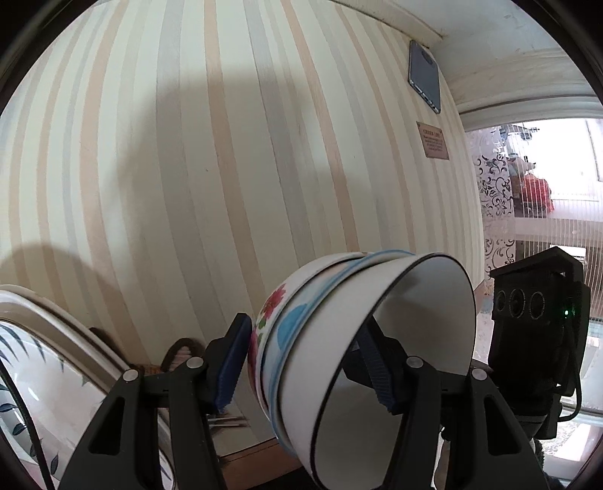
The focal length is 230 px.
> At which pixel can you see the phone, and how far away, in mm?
column 424, row 75, 215 mm
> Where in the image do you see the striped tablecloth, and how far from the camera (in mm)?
column 189, row 170, 115 mm
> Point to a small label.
column 432, row 140
